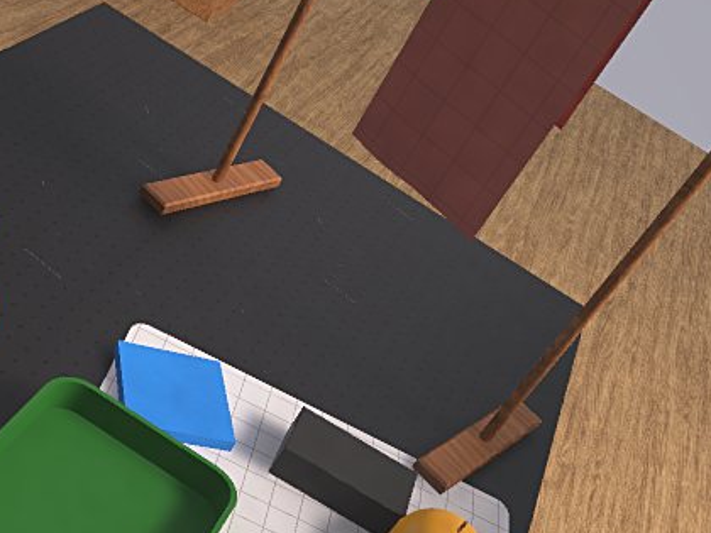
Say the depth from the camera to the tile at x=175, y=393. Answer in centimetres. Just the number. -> 76
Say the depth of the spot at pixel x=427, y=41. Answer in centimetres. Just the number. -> 84
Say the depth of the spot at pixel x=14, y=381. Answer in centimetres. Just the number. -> 71
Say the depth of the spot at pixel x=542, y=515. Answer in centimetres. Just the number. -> 247
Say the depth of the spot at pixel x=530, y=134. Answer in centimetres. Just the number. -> 81
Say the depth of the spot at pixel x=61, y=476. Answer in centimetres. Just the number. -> 67
